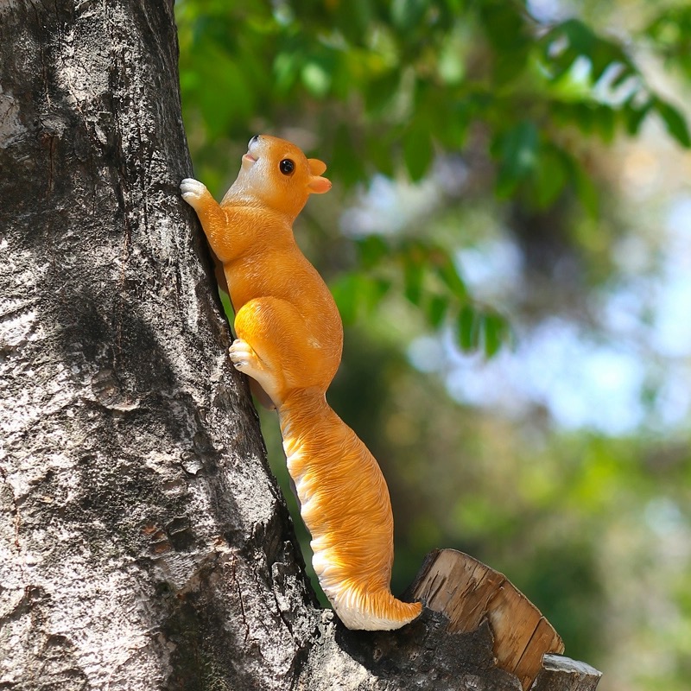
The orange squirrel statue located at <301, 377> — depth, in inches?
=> 26.3 inches.
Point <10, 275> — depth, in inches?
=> 25.4 inches.
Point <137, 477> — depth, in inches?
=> 25.2 inches.
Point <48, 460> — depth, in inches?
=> 24.9 inches.
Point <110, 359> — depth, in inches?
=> 25.5 inches.
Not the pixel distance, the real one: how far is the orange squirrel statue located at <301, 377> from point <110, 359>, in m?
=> 0.108 meters.
